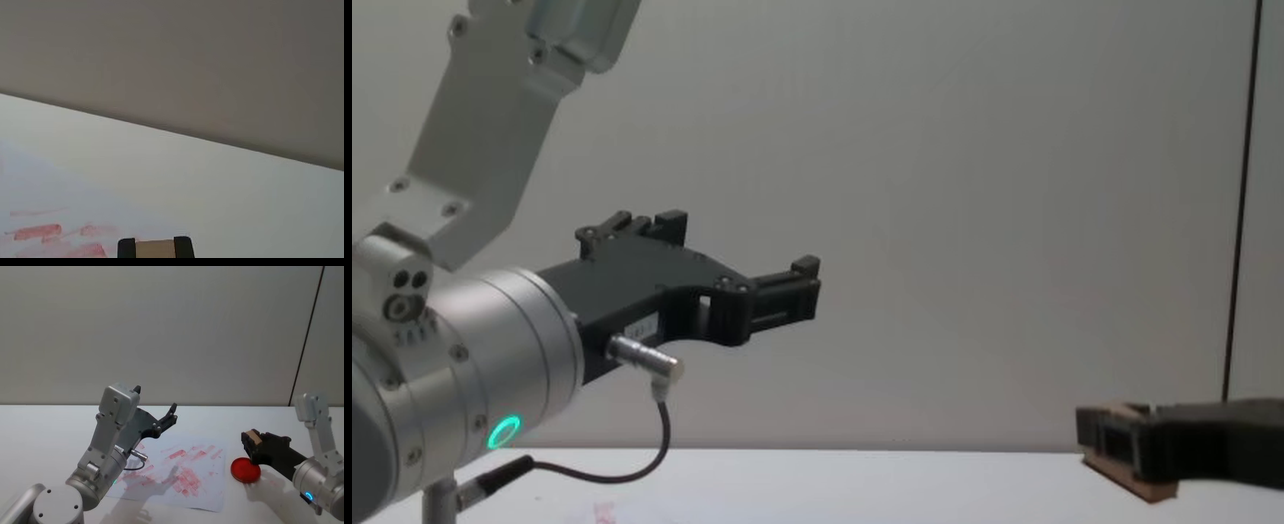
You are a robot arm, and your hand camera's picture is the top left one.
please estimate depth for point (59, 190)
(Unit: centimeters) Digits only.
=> 35.9
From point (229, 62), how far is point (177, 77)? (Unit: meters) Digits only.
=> 0.062
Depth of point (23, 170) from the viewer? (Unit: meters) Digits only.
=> 0.384
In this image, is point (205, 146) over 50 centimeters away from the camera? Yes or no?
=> No.
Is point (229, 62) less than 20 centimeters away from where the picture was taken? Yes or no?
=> No.
